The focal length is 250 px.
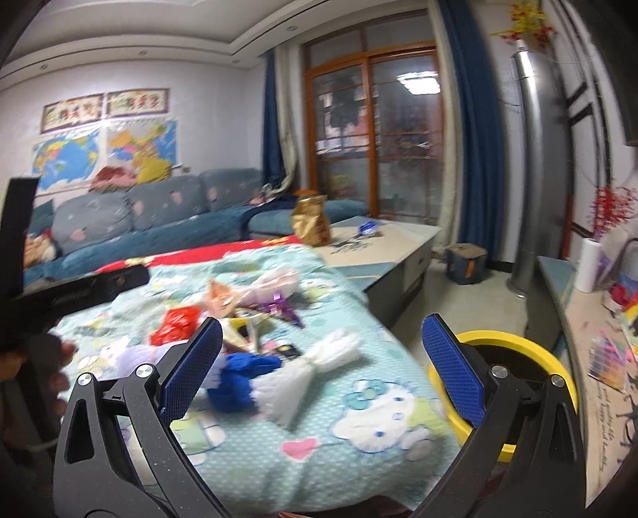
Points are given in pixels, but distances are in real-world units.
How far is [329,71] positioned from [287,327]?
120.35 inches

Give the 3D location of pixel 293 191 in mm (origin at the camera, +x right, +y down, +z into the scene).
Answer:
(-313, -771, 2947)

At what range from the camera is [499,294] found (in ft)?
4.513

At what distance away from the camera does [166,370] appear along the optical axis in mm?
69

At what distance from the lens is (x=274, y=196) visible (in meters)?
2.770

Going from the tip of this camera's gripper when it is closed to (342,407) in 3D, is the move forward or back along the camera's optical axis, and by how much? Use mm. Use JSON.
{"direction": "forward", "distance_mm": 73}

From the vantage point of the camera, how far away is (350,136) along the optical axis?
2569mm

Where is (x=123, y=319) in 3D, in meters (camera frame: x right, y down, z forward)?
(-0.356, 0.120, 0.333)

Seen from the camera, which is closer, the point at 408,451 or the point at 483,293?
the point at 408,451

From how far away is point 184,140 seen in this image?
259.3 cm

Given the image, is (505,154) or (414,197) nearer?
(505,154)

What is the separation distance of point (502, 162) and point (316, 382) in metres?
2.036

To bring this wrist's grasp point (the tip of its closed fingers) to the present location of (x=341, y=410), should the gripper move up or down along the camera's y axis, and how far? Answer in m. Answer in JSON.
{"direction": "down", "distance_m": 0.111}

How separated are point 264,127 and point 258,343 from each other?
3.009m

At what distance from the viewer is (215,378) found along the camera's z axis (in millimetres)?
203

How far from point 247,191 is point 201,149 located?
0.897 meters

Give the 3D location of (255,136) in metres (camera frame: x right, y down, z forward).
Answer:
(-0.938, -1.739, 3.269)

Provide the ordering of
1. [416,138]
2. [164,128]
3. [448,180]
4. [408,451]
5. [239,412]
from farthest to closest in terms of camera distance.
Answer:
[164,128] > [416,138] > [448,180] > [239,412] > [408,451]

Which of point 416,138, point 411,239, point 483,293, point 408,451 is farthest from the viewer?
point 416,138

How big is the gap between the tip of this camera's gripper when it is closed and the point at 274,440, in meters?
0.137

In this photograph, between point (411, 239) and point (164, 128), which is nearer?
point (411, 239)

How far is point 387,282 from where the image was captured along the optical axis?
97.5cm

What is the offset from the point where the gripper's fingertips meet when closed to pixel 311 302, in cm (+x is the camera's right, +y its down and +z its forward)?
(-1.4, 4.4, 27.2)

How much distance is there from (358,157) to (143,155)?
8.383 feet

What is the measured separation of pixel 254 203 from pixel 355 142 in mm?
1380

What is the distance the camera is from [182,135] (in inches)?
100.03

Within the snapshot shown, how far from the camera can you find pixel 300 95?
2577 mm
